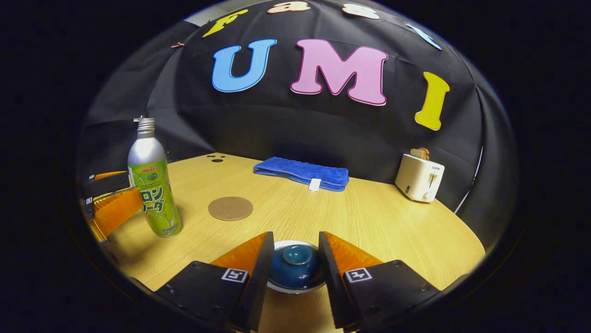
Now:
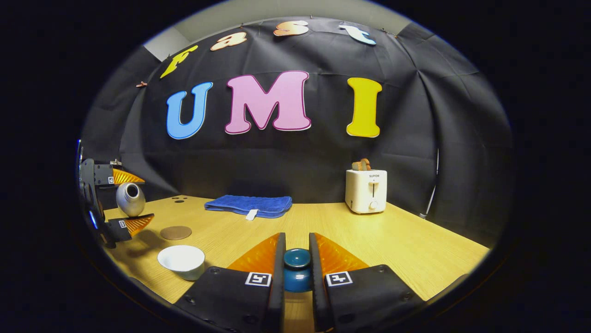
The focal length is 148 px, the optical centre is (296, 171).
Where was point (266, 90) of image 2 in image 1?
[343, 58]
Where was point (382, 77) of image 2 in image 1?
[450, 79]
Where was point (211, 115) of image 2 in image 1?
[272, 72]
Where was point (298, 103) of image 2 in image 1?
[376, 79]
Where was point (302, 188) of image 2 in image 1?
[358, 162]
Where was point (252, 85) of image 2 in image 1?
[327, 50]
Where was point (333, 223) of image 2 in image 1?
[396, 206]
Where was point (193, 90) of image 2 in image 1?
[250, 45]
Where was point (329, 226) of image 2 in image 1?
[395, 209]
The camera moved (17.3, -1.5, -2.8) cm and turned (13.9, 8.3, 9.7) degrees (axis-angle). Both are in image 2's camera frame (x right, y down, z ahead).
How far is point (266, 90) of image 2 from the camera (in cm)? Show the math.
In image 1: (343, 58)
Lens distortion: too large to triangulate
Estimated depth ≈ 56.1 cm
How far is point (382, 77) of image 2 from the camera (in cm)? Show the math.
In image 1: (450, 79)
Lens distortion: too large to triangulate
Estimated depth ≈ 47.4 cm
